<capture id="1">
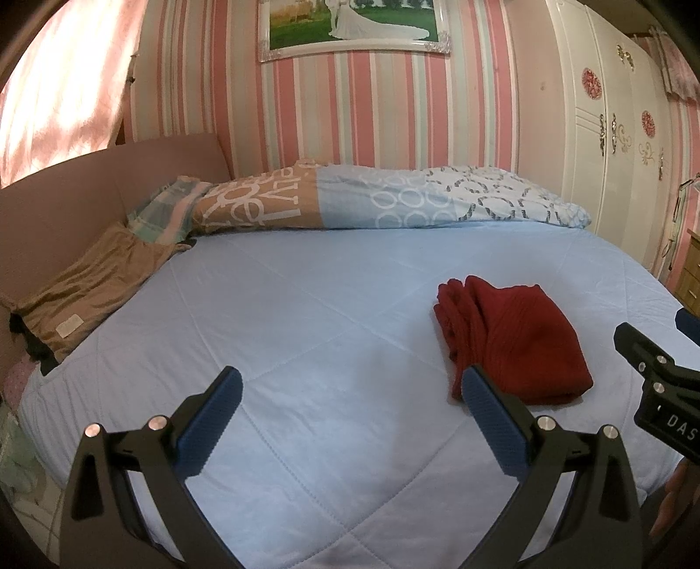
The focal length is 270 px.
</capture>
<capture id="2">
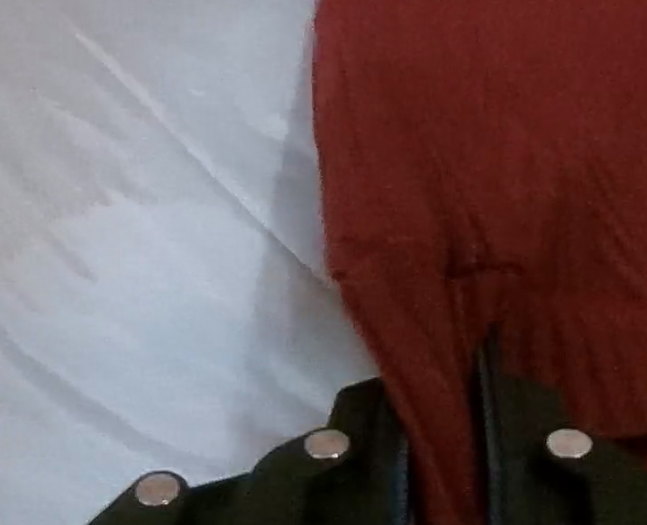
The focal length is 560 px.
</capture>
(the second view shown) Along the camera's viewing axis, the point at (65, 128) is 27 centimeters out.
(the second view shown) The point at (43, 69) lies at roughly 30 centimeters from the camera.
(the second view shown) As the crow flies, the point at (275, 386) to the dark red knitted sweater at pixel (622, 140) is 17 centimeters.
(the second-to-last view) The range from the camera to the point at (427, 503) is 20 centimeters.
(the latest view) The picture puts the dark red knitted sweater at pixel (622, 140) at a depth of 20 centimeters.
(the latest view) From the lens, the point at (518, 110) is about 22 centimeters away.
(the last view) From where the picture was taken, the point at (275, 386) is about 20 centimeters away.
